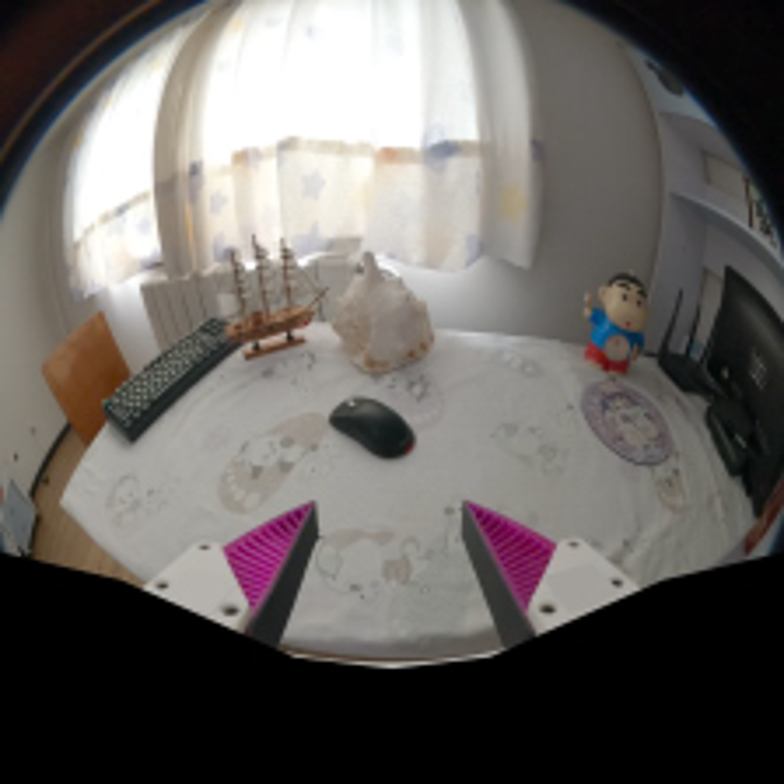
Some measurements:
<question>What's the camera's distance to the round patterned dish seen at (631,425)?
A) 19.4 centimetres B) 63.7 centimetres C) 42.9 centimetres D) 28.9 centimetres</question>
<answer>C</answer>
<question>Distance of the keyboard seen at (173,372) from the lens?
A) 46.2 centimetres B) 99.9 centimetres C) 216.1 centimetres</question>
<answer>A</answer>
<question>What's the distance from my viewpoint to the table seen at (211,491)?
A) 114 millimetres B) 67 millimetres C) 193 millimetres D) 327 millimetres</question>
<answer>D</answer>
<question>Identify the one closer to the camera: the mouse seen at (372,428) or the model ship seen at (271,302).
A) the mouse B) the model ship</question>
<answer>A</answer>
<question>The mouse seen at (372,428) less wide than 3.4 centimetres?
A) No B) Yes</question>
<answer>A</answer>
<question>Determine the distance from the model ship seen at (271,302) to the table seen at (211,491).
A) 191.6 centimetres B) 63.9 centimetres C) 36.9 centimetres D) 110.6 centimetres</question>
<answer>C</answer>
